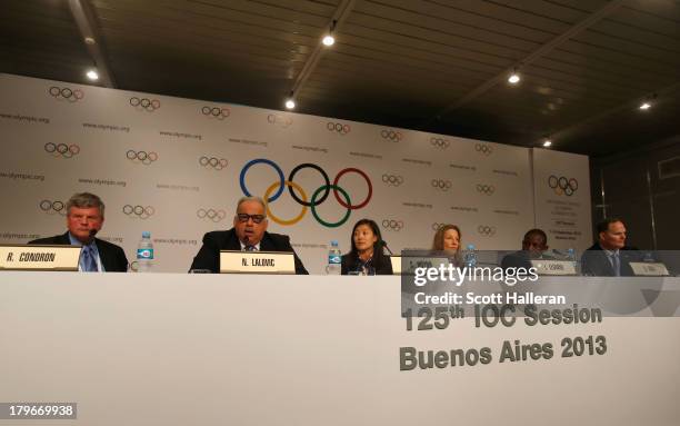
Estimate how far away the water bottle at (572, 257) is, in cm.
189.4
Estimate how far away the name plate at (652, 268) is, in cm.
208.8
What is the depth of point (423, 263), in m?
1.688
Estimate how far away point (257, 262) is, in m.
1.498
